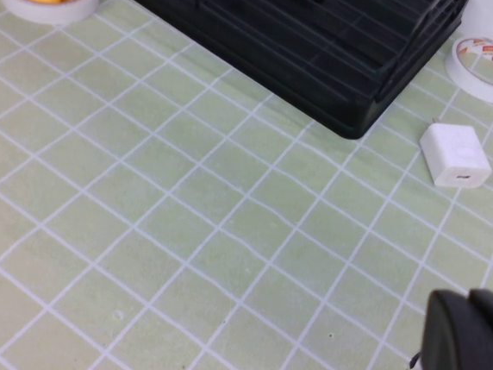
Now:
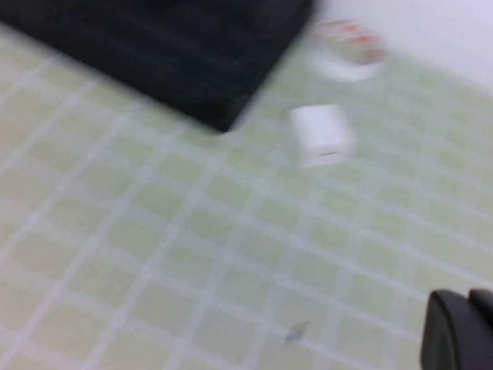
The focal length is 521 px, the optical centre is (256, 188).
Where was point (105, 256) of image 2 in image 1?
[232, 244]
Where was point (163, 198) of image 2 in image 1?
[289, 196]
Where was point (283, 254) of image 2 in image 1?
[403, 273]
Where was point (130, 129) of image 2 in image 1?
[264, 123]
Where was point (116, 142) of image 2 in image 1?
[250, 134]
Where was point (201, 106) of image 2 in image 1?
[335, 109]
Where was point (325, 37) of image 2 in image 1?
[462, 53]
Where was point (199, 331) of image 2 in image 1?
[315, 336]
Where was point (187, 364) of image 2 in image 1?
[301, 366]
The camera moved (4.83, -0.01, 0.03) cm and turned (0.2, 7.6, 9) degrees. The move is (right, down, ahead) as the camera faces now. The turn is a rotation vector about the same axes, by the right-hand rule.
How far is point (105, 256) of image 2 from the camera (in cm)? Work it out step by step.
Match in image 1: (232, 244)
Lens distortion: small
Corrected for the turn = (232, 244) rotated by (-0.2, -7.6, -9) degrees = (172, 255)
Disparity in x = 172 - 105 = 67 px
Pixels from centre = 172 - 256 = -84 px
Depth = (focal length * move right - pixels from centre * move ahead) / disparity = (521 * 4.83 - (-84) * 0.03) / 67 = (2516.43 - (-2.52)) / 67 = 2518.95 / 67 = 37.6 cm
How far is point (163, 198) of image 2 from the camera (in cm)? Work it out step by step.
Match in image 1: (289, 196)
Lens distortion: small
Corrected for the turn = (289, 196) rotated by (-0.2, -7.6, -9) degrees = (221, 198)
Disparity in x = 221 - 163 = 58 px
Pixels from centre = 221 - 256 = -35 px
Depth = (focal length * move right - pixels from centre * move ahead) / disparity = (521 * 4.83 - (-35) * 0.03) / 58 = (2516.43 - (-1.05)) / 58 = 2517.48 / 58 = 43.4 cm
